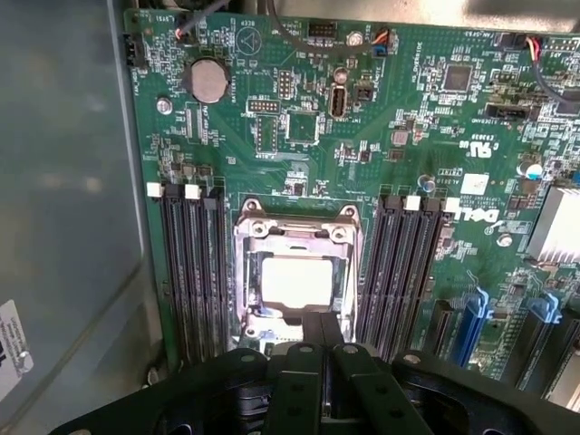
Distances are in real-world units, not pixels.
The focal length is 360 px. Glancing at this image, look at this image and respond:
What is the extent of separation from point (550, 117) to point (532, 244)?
7.1 cm

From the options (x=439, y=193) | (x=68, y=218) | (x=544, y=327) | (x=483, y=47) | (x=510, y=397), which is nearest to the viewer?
(x=510, y=397)

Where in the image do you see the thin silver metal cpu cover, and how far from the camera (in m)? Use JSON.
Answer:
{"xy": [295, 238], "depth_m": 0.205}

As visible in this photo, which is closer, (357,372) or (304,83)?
(357,372)

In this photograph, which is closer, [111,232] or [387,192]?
[111,232]

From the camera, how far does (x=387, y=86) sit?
0.17 metres

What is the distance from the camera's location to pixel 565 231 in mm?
189

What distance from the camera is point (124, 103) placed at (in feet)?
0.58

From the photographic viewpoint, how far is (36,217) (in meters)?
0.12

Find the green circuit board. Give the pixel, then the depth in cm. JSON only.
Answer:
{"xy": [408, 119], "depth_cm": 18.0}

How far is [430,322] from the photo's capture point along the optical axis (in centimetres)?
23.3

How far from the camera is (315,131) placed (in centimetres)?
18.5

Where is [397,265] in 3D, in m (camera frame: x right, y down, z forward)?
(0.065, 0.027, 0.214)

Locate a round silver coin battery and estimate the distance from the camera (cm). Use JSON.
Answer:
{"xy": [207, 80], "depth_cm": 17.3}

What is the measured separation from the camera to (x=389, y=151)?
18.8cm

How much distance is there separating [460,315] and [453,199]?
94 mm

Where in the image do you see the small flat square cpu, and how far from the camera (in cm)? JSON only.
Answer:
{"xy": [295, 281], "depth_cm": 21.5}

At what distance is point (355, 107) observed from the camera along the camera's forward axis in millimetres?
180

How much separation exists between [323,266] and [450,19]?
143 millimetres

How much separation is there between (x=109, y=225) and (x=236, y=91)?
92mm

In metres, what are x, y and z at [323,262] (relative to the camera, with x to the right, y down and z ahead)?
(0.020, 0.024, 0.209)
